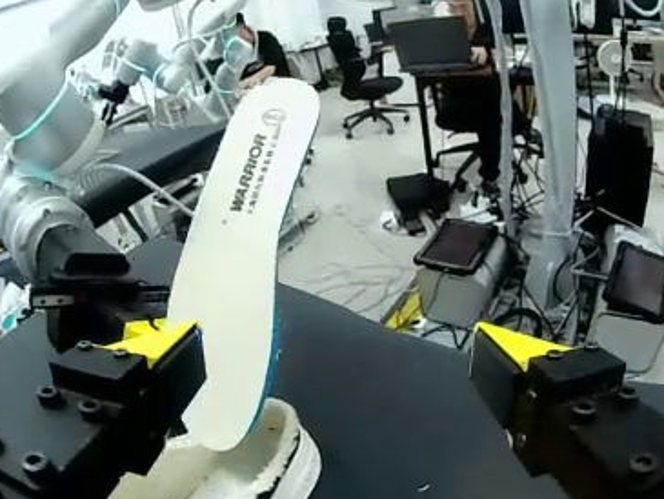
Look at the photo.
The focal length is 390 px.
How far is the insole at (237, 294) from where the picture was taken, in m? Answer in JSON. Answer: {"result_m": 0.220}
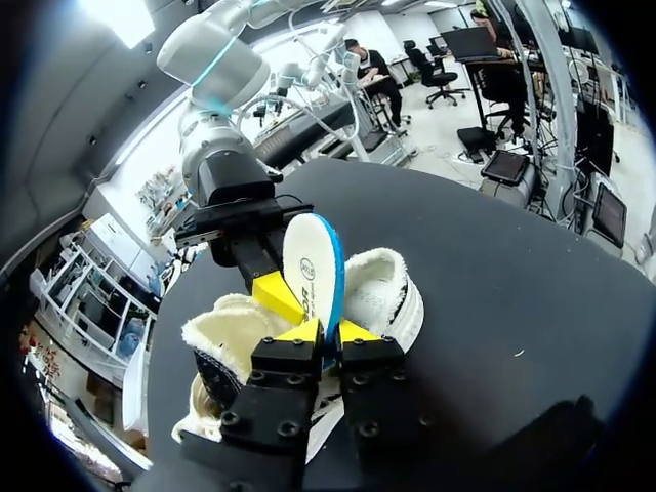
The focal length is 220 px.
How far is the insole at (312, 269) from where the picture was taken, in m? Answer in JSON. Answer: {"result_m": 0.111}
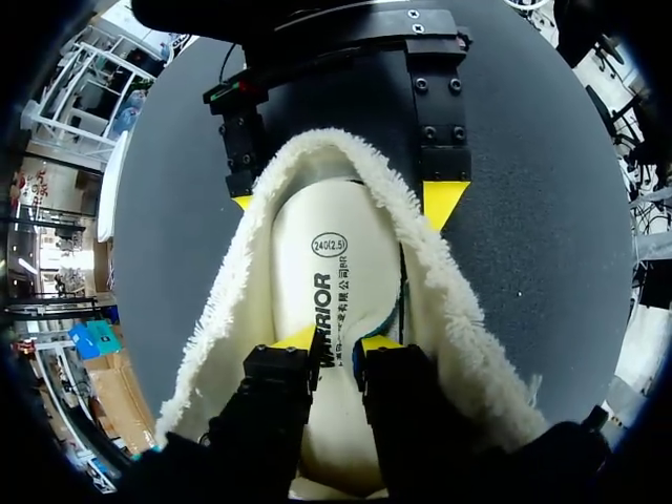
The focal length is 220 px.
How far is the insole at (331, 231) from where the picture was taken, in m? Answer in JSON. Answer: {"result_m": 0.101}
